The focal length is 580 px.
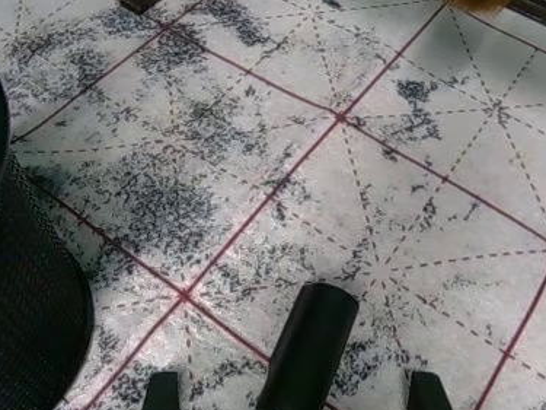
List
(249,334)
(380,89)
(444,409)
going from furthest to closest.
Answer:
(380,89) → (249,334) → (444,409)

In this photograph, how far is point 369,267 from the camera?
0.681ft

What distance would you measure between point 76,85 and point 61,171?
0.047m

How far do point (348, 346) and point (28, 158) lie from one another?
0.145m

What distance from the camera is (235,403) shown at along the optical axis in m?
0.181

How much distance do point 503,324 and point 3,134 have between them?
6.57 inches

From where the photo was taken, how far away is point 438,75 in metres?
0.262

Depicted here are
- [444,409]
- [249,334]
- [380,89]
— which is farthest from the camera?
[380,89]

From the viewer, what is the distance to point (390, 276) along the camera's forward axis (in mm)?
206

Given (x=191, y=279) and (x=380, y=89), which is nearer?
(x=191, y=279)

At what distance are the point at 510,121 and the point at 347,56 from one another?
7.8 cm

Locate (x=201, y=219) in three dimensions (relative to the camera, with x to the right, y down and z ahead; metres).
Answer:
(-0.027, 0.006, 0.216)

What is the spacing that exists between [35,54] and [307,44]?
0.125 meters

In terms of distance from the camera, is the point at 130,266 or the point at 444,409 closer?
the point at 444,409

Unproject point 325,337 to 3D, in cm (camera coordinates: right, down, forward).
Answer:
(1.6, 4.1, 17.8)

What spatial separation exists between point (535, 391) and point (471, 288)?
39mm

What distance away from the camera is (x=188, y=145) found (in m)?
0.235

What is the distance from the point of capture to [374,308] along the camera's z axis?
199 millimetres

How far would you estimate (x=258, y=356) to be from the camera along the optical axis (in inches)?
7.45

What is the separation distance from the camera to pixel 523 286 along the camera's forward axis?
20.5cm

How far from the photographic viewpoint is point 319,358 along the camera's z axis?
0.175 m

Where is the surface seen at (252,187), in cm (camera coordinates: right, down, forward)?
(-0.8, -0.7, 22.4)

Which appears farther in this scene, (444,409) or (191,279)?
(191,279)
